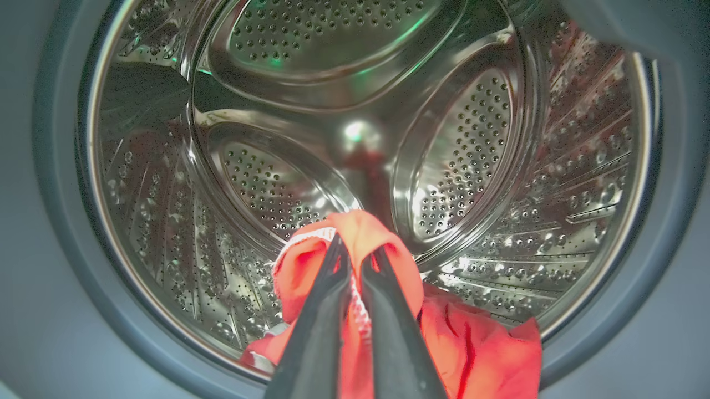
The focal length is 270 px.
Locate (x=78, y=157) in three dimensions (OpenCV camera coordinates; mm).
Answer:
(-163, -34, 150)

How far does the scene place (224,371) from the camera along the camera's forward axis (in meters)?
0.20

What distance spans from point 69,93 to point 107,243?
0.309 feet

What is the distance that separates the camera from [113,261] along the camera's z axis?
6.92 inches

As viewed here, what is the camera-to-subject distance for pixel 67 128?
0.14 m

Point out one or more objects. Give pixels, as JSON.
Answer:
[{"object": "red clothes", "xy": [477, 343]}, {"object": "drum", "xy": [355, 72]}, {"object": "gasket", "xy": [74, 229]}]

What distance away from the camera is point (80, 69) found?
0.436 feet

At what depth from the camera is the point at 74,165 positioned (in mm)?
147

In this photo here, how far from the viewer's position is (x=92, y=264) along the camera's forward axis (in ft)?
0.53

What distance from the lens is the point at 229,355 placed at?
210mm

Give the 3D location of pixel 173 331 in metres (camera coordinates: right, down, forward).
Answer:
(-0.137, 0.087, 0.197)

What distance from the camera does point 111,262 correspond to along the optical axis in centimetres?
17.4
